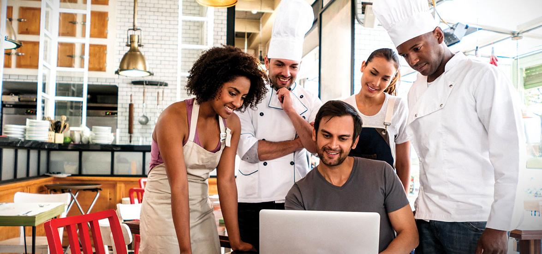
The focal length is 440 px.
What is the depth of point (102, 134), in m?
6.23
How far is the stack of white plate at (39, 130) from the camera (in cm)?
553.1
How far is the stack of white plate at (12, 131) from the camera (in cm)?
539.5
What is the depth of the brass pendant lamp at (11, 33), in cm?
512.9
